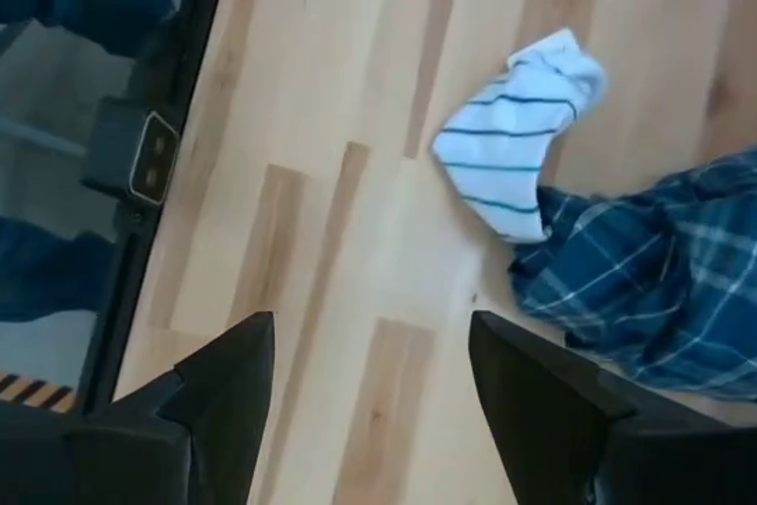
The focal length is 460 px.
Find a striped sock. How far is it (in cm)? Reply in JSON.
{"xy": [515, 129], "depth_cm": 24.2}
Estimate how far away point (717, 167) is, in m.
0.24
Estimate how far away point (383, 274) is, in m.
0.28
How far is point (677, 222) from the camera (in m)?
0.20
